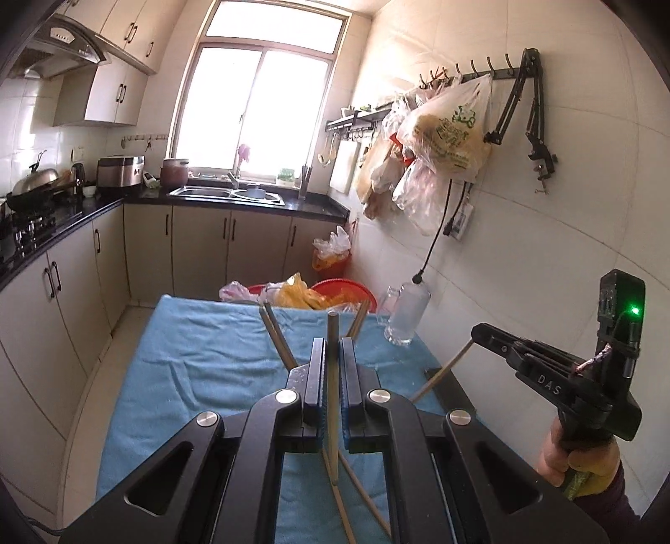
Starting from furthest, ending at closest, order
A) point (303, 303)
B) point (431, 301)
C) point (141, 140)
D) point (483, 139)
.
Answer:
point (141, 140) > point (303, 303) > point (431, 301) > point (483, 139)

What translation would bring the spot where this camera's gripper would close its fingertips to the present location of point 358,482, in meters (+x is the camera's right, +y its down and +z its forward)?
(0.037, 0.268, 0.163)

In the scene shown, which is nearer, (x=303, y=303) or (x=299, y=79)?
(x=303, y=303)

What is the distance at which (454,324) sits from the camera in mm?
719

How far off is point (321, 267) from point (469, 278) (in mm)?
895

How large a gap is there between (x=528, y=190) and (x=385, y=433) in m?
0.684

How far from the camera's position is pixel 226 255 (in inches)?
58.76

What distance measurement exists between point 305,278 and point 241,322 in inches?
44.61

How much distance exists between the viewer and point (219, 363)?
1.467 ft

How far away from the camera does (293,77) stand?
158.1cm

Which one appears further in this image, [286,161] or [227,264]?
[286,161]

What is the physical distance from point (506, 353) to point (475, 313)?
53.8 cm

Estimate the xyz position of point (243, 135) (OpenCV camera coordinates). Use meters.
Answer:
(-0.709, -1.136, 1.722)

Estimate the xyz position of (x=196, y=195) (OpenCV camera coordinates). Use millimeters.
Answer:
(-865, -526, 1402)

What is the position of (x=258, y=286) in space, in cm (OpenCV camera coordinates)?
(-31.8, 3.4, 106.7)

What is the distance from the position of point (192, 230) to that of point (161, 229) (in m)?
0.210

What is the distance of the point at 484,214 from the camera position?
2.067ft

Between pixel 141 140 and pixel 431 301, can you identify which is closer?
pixel 431 301

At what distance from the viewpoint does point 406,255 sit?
988 mm

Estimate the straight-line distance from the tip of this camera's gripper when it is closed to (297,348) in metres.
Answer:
0.445

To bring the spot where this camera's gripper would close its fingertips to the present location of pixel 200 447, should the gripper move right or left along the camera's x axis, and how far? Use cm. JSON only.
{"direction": "left", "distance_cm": 3.9}

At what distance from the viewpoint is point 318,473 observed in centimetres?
30.2

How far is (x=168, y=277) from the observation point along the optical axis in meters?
1.441

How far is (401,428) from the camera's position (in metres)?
0.068

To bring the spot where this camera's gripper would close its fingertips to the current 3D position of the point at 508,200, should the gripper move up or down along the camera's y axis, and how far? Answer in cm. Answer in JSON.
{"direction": "up", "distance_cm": 24.4}

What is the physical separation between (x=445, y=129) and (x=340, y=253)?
959mm

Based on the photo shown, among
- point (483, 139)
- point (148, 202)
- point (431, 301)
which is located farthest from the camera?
point (148, 202)
